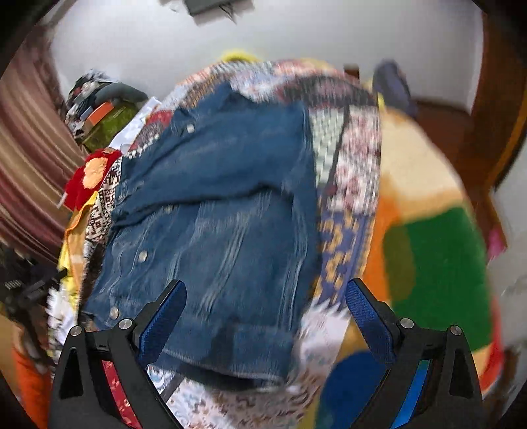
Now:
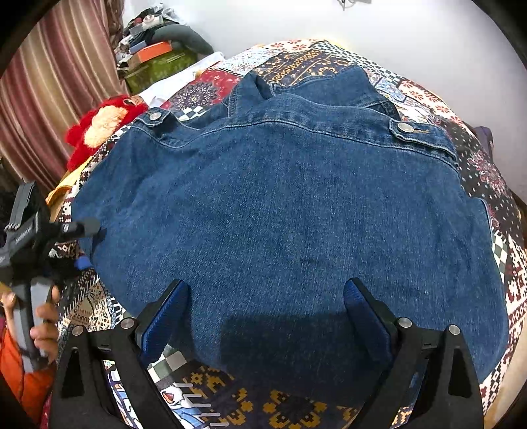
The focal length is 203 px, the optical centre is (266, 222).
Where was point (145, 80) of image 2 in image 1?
[101, 138]
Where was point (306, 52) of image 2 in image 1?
[208, 77]
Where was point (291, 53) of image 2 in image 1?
[200, 83]
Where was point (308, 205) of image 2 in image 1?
[204, 141]
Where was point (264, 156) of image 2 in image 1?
[188, 136]
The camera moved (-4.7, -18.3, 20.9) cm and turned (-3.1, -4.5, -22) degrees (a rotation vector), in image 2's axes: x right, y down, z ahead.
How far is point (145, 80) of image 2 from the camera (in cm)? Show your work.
In image 1: (101, 138)
Lens distortion: too large to triangulate
Depth by eye ≈ 98.3 cm
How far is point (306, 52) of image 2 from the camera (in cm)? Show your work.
In image 1: (208, 77)
Lens distortion: too large to triangulate
Depth by eye ≈ 35.9 cm
